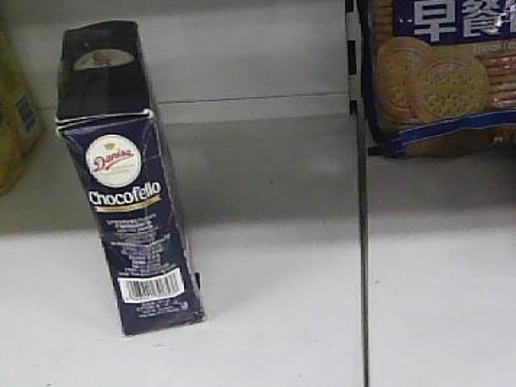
The box at [109, 128] width (meters)?
0.041 m.

Work out which of the cracker pack at [494, 39] and the box at [109, 128] is closer to the camera.
The box.

Give me the direct distance from the box at [109, 128] to the cracker pack at [494, 39]. In meters, please.
0.267 m.

